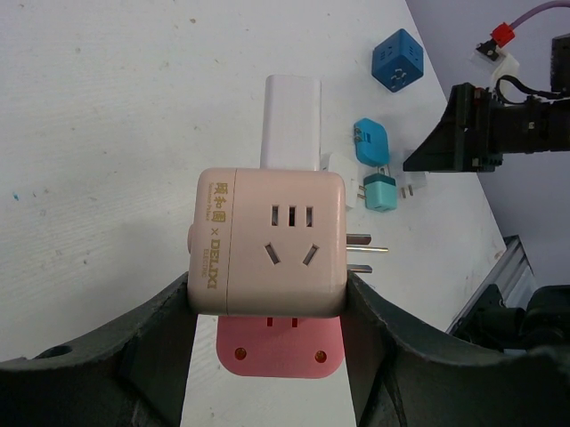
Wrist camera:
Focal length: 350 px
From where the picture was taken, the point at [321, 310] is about 12 centimetres away.
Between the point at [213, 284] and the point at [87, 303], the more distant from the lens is the point at [87, 303].
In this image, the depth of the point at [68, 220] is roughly 25 centimetres.
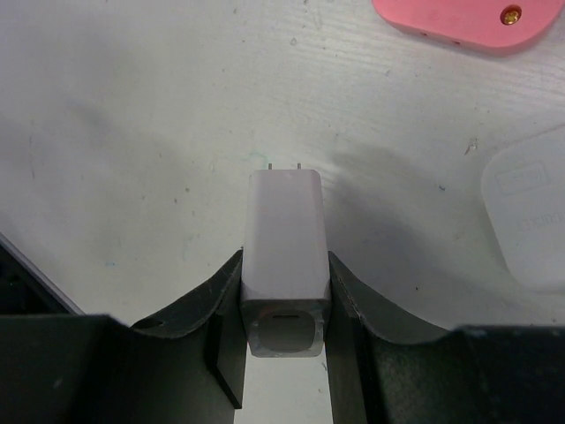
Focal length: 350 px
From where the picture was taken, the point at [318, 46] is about 16 centimetres away.
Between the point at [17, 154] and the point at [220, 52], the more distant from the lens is the point at [17, 154].
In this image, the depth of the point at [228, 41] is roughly 19 centimetres.
